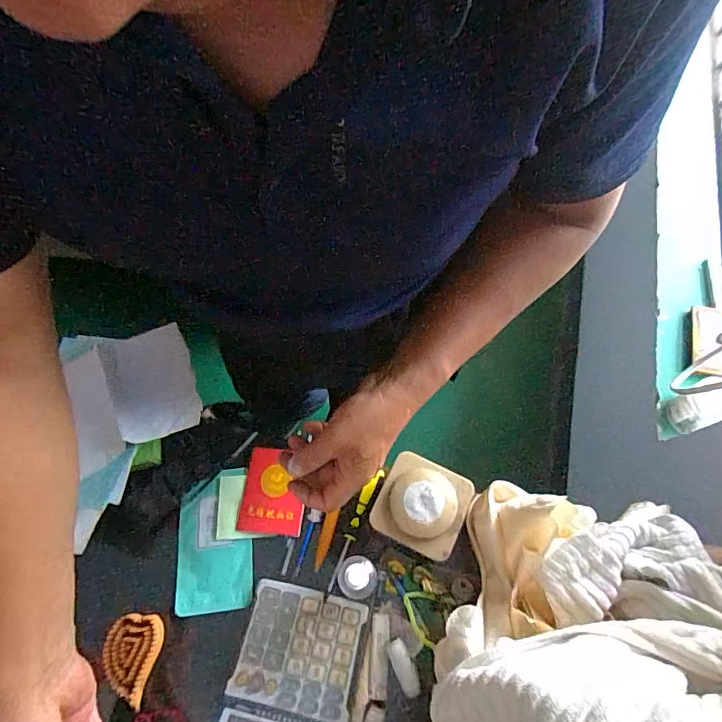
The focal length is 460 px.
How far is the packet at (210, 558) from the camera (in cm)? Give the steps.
Edge pixels: (221, 471), (221, 613)
Physical size ≈ 17.6 cm
Apparent size = 613 - 471 = 142 px
Distance = focal length · physical size / apparent size = 460 · 17.6 / 142 = 57.0 cm
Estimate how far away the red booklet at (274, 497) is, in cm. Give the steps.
Edge pixels: (268, 447), (268, 535)
Physical size ≈ 11.2 cm
Apparent size = 535 - 447 = 88 px
Distance = focal length · physical size / apparent size = 460 · 11.2 / 88 = 58.5 cm
